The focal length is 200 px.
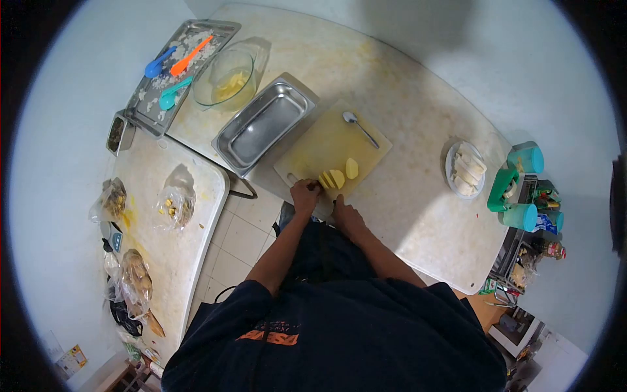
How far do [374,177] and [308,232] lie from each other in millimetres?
285

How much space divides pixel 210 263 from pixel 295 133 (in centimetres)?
133.5

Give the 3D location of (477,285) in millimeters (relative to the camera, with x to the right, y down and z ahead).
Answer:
(748, 377, 660)

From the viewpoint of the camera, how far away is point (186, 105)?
622mm

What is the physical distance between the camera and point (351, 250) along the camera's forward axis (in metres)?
0.477

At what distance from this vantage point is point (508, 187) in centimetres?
54.5

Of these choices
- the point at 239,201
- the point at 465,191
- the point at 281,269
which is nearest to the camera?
the point at 281,269

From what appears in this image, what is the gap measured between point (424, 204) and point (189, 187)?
34.18 inches

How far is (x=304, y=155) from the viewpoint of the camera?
641 millimetres

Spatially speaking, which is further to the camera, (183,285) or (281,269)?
(183,285)

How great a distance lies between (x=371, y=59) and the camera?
61.3 centimetres

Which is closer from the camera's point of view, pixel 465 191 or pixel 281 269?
pixel 281 269

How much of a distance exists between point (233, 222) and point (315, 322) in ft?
4.200

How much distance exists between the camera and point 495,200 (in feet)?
2.112

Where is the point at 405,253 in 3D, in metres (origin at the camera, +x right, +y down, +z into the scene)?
(0.314, 0.177, 0.660)

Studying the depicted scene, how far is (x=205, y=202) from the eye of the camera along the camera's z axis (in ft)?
2.115

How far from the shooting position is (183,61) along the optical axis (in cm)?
57.7

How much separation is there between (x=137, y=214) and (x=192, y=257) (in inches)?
15.21

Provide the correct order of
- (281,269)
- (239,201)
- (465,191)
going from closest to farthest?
(281,269)
(465,191)
(239,201)

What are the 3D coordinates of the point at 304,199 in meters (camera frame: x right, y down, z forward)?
(-0.037, -0.013, 0.540)

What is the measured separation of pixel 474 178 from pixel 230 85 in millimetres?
989

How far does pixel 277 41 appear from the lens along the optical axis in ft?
1.972
